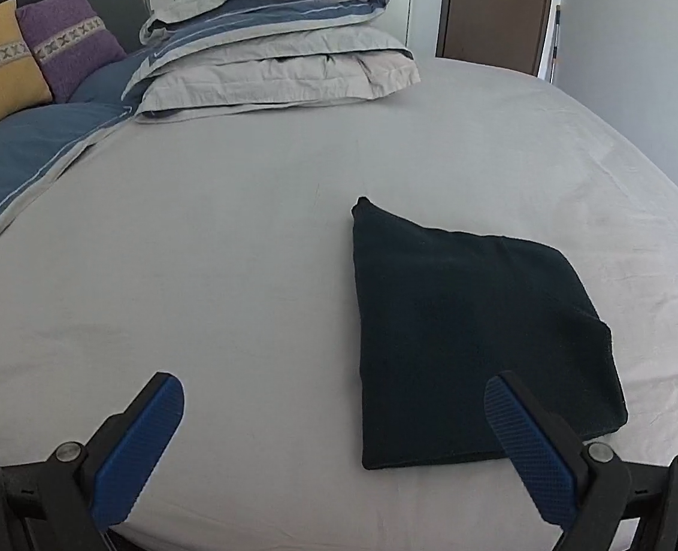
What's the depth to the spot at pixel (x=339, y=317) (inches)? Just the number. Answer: 14.1
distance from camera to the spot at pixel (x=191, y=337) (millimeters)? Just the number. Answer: 330
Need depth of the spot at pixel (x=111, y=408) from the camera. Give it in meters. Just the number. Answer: 0.264
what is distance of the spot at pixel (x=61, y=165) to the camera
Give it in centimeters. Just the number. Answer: 69.8
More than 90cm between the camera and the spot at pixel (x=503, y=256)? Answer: No.
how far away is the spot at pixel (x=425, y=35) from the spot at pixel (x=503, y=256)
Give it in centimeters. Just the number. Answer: 393.9
